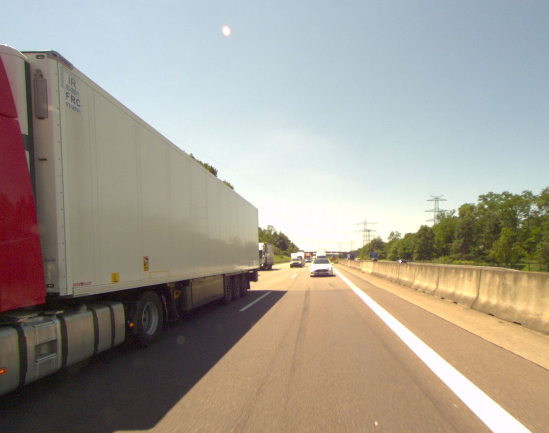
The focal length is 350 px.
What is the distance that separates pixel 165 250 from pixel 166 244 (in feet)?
0.41

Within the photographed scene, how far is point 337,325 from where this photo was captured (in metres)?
8.06

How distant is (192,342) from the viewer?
719 centimetres

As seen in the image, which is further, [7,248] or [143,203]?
[143,203]

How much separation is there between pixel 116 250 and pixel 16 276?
65.6 inches

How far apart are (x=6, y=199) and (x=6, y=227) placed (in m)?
0.30

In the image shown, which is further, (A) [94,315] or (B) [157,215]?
(B) [157,215]

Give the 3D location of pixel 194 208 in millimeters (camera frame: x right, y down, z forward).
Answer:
(-1873, -148, 9155)

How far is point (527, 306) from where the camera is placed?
677 centimetres

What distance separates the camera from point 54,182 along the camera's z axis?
15.6ft

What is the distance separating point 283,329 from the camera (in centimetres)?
792

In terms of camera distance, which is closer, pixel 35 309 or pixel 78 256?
pixel 35 309

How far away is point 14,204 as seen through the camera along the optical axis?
164 inches

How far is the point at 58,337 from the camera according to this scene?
4506 millimetres

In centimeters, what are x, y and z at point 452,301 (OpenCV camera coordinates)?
(579, 272, 1058)

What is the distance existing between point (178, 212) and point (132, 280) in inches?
94.2

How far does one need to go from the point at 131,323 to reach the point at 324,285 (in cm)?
1447

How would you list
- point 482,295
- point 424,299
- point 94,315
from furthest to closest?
point 424,299 > point 482,295 > point 94,315

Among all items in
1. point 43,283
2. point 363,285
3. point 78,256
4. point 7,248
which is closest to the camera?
point 7,248

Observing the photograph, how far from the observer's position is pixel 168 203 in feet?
25.1

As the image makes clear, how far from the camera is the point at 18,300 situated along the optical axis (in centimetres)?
401

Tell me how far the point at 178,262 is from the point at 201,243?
156 centimetres

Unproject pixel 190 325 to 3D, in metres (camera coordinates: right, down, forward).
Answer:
(-2.10, 2.82, 9.14)
